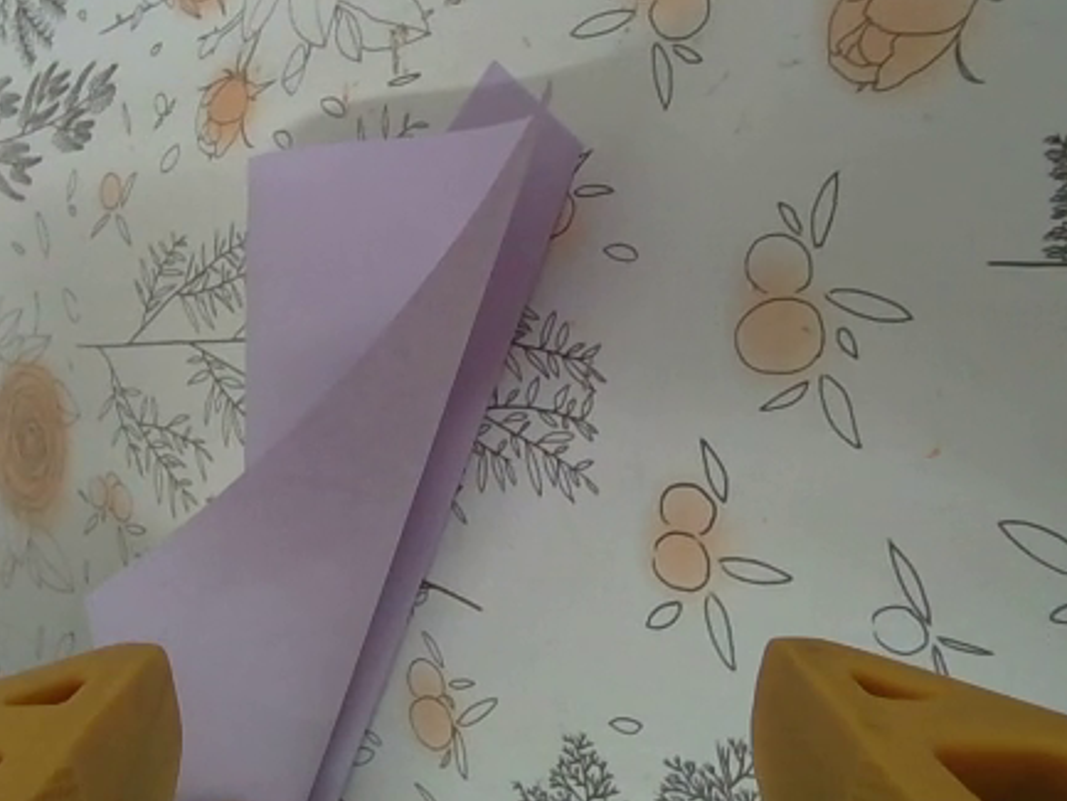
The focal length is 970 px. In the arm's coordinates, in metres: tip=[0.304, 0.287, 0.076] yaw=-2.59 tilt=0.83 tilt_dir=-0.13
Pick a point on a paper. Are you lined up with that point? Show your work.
Paper: at (279, 703)
Going straight down, the gripper lands at: (742, 579)
Error right in the picture: about -0.075 m
Error up in the picture: about -0.028 m
Picture right, in the arm's axes = (cos(yaw), sin(yaw)) = (cos(-2.59), sin(-2.59)) = (-0.852, -0.524)
Picture up, in the arm's axes = (-sin(yaw), cos(yaw)) = (0.524, -0.852)
Move = error right * picture right + error up * picture up = -0.075 * (-0.852, -0.524) + (-0.028) * (0.524, -0.852) = (0.049, 0.063) m
Target = tip + move = (0.304, 0.287) + (0.049, 0.063) = (0.353, 0.350) m
Distance to move = sqrt(0.049^2 + 0.063^2) = 0.080 m
Lined up (within 0.02 m)? 0.080 >= 0.02, so no
